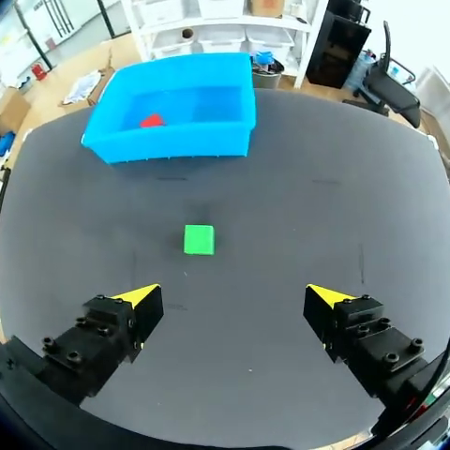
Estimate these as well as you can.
[INFO] width across the green cube at (198,234) (centimeters): 3.2
[INFO] larger camera distance the green cube at (198,234) or the blue plastic box at (202,96): blue plastic box
